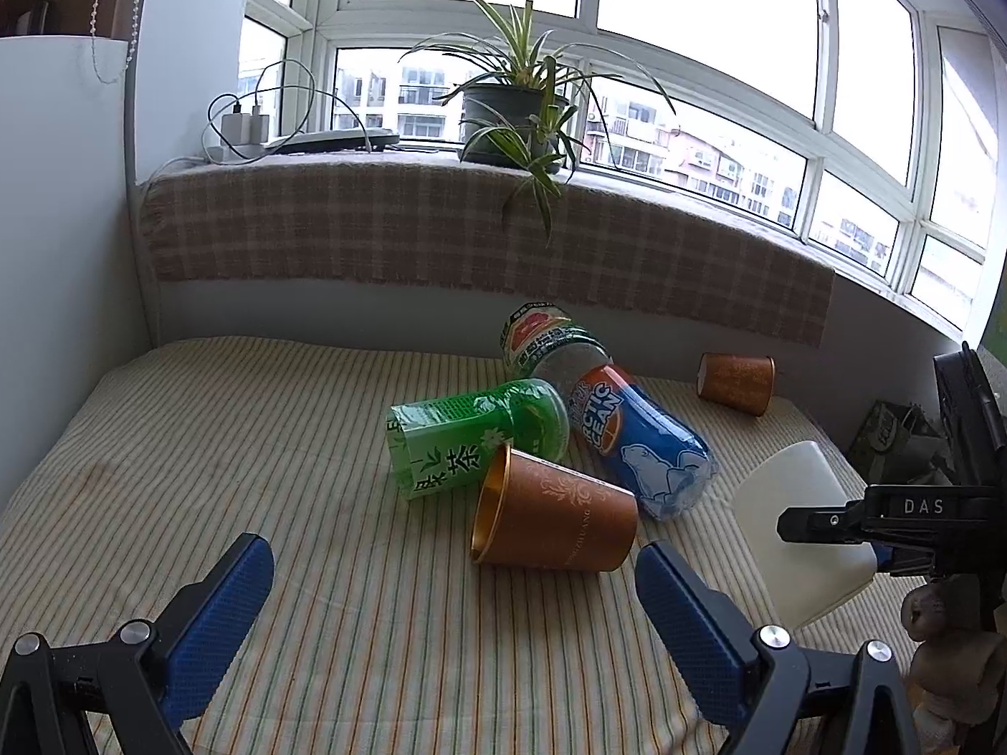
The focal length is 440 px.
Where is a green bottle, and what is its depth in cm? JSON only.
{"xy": [442, 443], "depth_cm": 27.0}
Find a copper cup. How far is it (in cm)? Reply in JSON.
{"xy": [542, 514], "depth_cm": 22.1}
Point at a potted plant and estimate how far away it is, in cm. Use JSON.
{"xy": [518, 110], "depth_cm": 46.9}
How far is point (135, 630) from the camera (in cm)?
6.1
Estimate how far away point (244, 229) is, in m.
0.429
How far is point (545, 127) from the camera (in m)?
0.368
